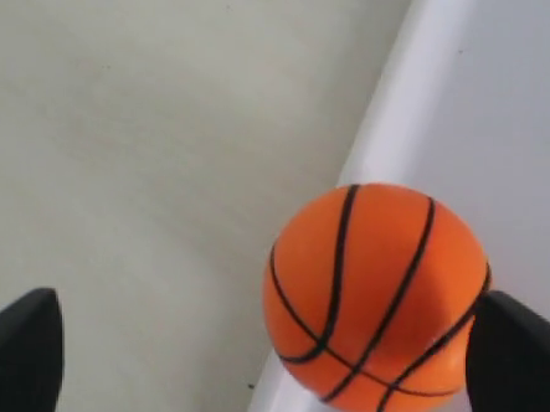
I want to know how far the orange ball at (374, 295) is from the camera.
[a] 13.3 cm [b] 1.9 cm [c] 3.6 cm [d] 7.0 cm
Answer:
a
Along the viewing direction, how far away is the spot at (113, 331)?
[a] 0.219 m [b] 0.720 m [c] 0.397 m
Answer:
a
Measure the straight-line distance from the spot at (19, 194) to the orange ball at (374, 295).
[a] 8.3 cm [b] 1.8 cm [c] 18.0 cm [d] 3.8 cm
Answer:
c
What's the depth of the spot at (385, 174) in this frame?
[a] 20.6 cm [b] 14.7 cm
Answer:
a
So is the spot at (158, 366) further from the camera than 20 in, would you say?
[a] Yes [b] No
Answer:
b
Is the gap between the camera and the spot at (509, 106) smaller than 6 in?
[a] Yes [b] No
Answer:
b
